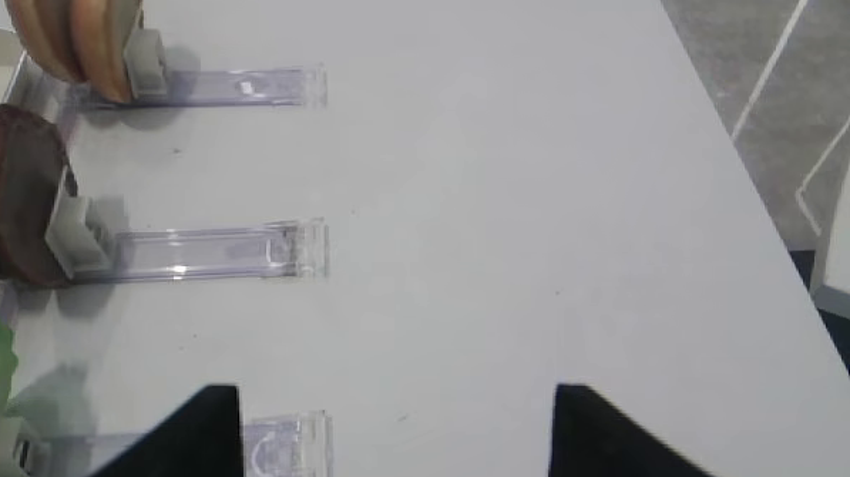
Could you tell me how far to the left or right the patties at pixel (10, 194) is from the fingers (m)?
0.176 m to the left
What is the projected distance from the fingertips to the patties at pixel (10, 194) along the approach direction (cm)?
roughly 21.0 cm
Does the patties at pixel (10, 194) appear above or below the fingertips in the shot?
above
